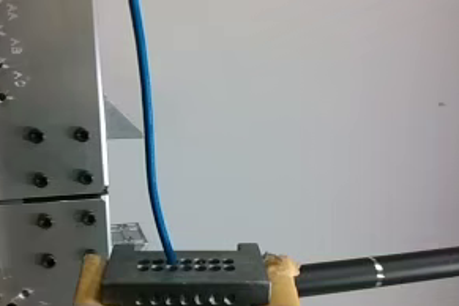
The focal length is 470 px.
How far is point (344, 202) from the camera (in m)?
0.509
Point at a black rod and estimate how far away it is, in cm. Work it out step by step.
Pixel: (414, 264)
Endpoints: (403, 252), (407, 282)
Apparent size = √((407 - 403)² + (282 - 252)²) = 30 px
True size ≈ 2.9 cm
Distance from the camera = focal length × true size / apparent size = 470 × 2.9 / 30 = 45.4 cm
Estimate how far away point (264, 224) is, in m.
0.490
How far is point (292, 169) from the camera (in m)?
0.486
